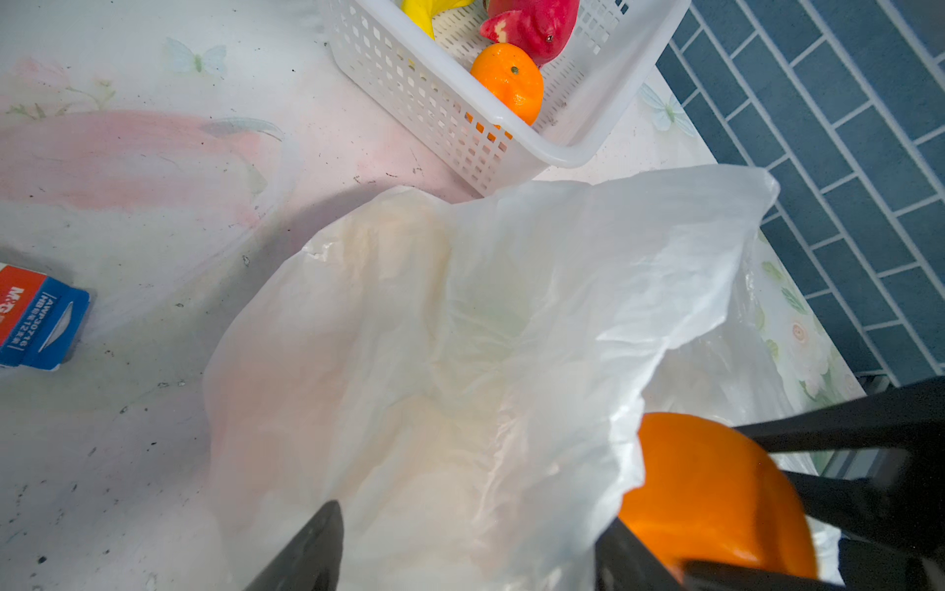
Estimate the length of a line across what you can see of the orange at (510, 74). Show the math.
Physical size ≈ 6.5 cm
Edges: (484, 50), (541, 102)
Size in the image = √((541 - 484)² + (102 - 50)²) = 77 px
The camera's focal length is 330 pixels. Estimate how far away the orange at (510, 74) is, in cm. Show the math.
Distance = focal length · physical size / size in the image = 330 · 6.5 / 77 = 27.9 cm
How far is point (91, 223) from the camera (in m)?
0.212
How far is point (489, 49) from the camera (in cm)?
29.1
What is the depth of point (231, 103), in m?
0.264
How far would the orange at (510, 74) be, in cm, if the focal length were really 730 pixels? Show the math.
Distance = focal length · physical size / size in the image = 730 · 6.5 / 77 = 61.6 cm
